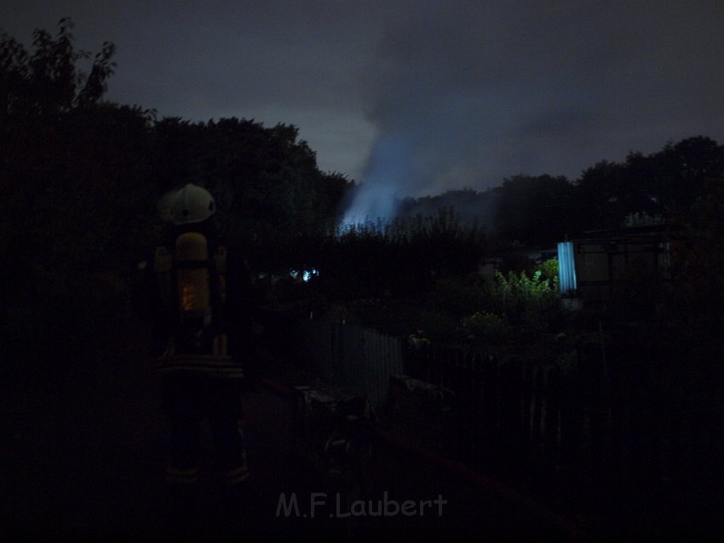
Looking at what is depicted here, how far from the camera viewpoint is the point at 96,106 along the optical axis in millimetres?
14758

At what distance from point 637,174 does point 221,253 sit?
58.8 m

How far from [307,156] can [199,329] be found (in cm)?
4138

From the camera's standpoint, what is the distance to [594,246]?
21875mm

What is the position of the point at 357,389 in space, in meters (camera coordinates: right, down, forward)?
(-0.07, 1.72, 10.51)

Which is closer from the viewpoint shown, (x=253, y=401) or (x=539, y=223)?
(x=253, y=401)

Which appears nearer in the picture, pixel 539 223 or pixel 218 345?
pixel 218 345

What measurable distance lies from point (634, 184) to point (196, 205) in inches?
2300

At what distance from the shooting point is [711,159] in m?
56.4

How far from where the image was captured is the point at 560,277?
70.2 feet

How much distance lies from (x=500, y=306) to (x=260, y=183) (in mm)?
27277

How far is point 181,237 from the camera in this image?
4.65 m

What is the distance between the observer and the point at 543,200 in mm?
57844

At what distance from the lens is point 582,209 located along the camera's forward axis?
182 ft

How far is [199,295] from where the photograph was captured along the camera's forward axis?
15.2 feet

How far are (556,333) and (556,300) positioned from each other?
364cm

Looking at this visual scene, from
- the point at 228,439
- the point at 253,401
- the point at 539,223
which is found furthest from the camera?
the point at 539,223

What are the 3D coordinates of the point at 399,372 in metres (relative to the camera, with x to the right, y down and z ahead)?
(0.42, 1.15, 8.27)

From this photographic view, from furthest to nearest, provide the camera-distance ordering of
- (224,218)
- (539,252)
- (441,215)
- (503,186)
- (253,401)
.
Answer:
(503,186) > (224,218) > (539,252) > (441,215) > (253,401)

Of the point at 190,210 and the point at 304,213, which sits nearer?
the point at 190,210

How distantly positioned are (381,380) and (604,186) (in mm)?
54209

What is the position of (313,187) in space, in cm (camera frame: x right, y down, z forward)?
(-305, -520, 4497)

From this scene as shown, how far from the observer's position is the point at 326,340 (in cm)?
1221
